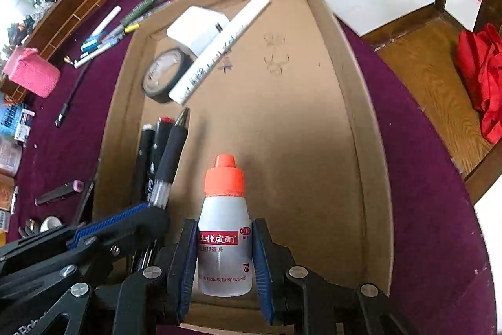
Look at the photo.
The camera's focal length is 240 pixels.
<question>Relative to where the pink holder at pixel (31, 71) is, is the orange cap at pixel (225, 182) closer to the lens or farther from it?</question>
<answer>closer</answer>
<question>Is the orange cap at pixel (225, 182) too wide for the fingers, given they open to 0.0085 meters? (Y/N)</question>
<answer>Y</answer>
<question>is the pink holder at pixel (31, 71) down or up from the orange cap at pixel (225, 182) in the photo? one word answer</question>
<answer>up</answer>
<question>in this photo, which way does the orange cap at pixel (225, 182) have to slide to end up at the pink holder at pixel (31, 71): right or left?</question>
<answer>left</answer>
